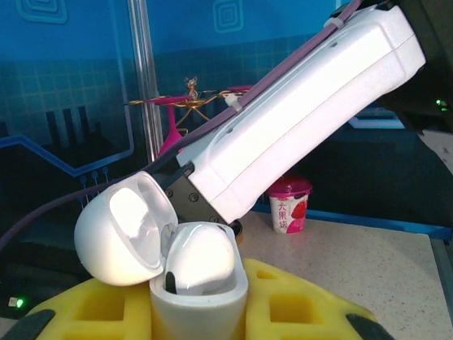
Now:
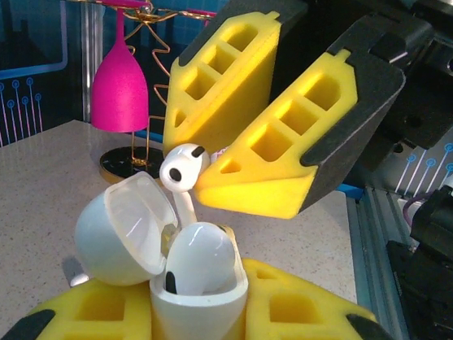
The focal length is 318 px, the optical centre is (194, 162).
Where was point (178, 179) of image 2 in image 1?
moved
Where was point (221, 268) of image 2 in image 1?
moved
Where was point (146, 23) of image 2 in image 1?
[194, 107]
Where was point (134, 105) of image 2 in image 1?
hidden
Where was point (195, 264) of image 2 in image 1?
moved
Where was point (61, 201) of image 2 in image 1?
hidden
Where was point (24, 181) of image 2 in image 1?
hidden
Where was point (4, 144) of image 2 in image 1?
hidden
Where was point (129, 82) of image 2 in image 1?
hidden
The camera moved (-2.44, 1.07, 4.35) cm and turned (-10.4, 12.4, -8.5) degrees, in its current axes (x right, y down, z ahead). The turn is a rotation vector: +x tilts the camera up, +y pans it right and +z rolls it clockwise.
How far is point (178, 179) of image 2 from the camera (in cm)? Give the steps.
In image 1: it moved, so can't triangulate
Depth ≈ 10.0 cm
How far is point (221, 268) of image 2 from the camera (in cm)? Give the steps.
In image 1: it moved, so can't triangulate
Depth ≈ 6.5 cm
